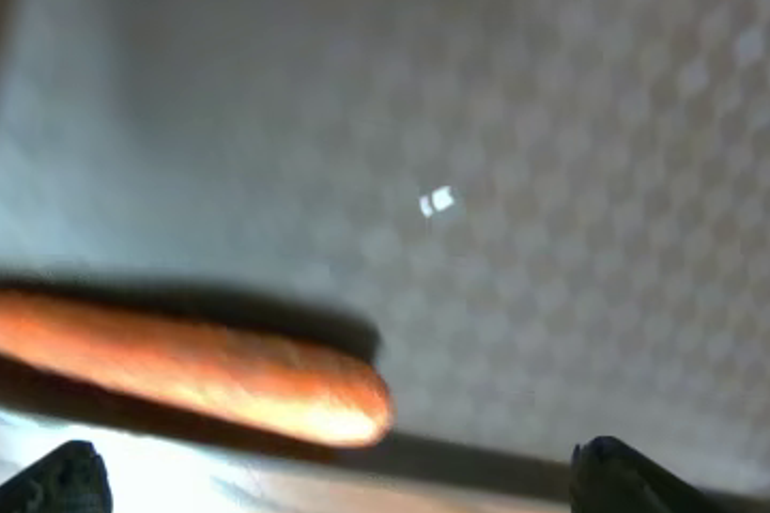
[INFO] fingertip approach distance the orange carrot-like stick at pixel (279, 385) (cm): 9.3
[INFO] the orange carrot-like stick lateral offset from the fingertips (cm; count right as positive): -1.6
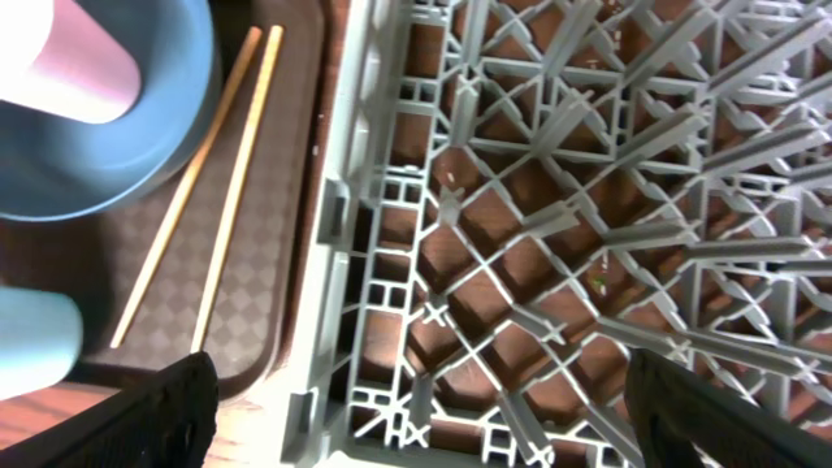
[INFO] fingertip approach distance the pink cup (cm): 18.0
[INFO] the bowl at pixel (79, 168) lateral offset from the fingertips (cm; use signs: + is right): -23.6
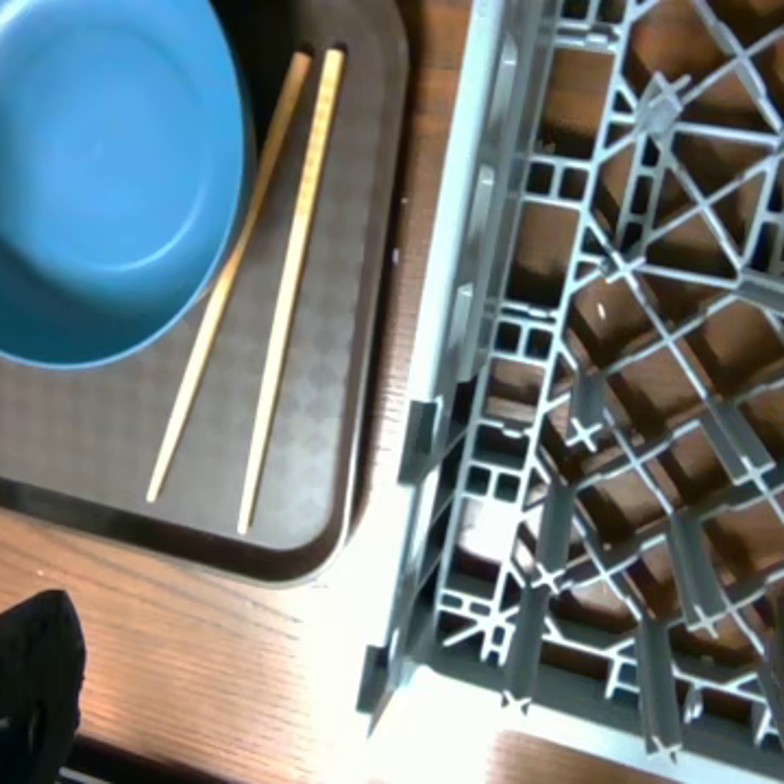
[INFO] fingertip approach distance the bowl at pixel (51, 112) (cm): 30.2
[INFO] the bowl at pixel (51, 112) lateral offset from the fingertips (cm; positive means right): -18.0
